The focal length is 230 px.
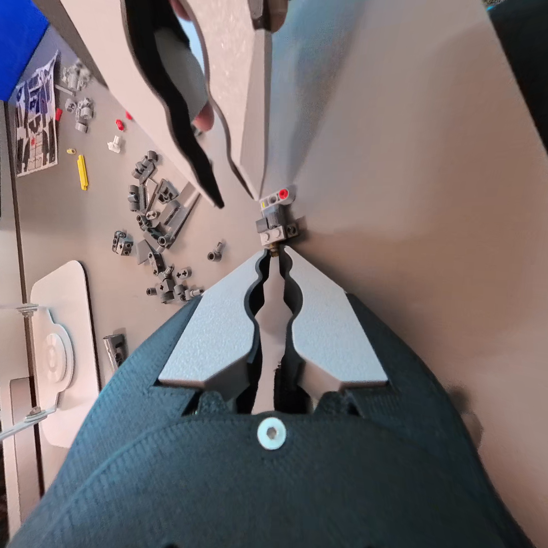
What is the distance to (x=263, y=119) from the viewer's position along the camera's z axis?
95mm

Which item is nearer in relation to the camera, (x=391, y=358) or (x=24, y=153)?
(x=391, y=358)

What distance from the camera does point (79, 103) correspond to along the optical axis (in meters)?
0.270

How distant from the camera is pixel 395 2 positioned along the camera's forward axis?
0.401ft

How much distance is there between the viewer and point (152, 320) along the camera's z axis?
21.7cm

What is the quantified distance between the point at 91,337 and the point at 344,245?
0.298 metres

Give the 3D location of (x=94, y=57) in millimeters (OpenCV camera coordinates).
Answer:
(-70, -84, 90)

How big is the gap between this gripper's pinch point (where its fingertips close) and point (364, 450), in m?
0.118

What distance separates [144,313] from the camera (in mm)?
223

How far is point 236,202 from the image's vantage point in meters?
0.172

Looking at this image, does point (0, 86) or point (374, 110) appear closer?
point (374, 110)

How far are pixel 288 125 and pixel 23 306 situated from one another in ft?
1.260

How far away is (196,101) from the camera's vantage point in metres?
0.124

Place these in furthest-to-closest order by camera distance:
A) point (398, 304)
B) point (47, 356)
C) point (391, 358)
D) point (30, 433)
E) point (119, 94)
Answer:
point (30, 433) → point (47, 356) → point (398, 304) → point (119, 94) → point (391, 358)

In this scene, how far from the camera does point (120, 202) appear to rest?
243 mm

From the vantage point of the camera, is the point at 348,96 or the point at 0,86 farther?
the point at 0,86

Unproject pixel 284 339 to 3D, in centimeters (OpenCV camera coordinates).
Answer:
(0.7, 4.4, 15.3)

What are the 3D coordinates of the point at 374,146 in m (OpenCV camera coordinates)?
(0.056, -0.070, 0.127)

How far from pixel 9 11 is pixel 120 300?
0.420 m

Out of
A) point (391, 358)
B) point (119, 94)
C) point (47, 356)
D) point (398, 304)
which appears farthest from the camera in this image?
point (47, 356)

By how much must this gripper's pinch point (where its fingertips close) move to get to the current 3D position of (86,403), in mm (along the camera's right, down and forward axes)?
(-219, 167, 117)

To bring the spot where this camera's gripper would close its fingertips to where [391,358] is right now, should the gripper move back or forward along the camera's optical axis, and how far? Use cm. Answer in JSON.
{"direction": "back", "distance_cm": 8.3}

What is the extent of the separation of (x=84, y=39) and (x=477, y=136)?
6.62 inches

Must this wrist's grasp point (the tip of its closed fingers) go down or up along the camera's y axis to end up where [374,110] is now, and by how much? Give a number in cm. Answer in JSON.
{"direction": "up", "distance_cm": 7.5}

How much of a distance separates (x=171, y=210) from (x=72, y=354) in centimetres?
23.4

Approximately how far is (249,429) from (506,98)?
164 millimetres

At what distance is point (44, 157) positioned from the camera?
33.5 centimetres
